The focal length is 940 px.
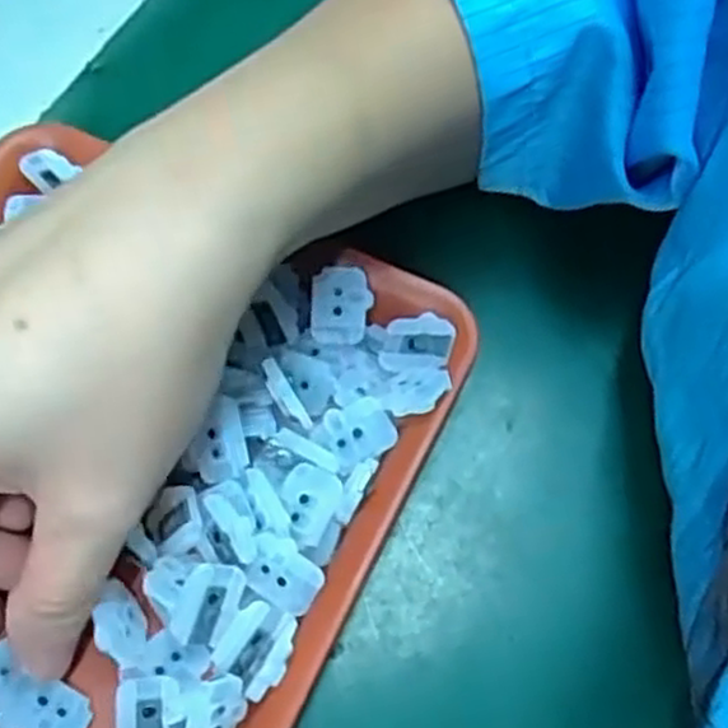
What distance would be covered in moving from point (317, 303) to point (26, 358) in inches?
4.22

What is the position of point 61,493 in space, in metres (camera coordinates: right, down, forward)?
(-0.064, 0.027, 0.192)

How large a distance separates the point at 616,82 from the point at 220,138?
0.364 feet

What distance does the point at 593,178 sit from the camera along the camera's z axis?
0.927 ft

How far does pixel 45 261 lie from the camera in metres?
0.189

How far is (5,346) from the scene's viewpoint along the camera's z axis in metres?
0.182

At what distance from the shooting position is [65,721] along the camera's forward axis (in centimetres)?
21.5

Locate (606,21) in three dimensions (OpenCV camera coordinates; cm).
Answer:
(5.9, -8.3, 25.1)

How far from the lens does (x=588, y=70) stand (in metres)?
0.259

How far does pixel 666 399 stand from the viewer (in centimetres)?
25.8

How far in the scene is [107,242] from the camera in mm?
190

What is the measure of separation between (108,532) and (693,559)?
14.1cm

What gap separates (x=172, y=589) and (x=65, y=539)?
1.55 inches

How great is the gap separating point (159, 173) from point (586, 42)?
0.387ft

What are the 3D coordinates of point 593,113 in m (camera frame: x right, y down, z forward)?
(0.061, -0.065, 0.267)

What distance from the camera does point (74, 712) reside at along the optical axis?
218mm

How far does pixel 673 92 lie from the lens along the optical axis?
25.0 cm
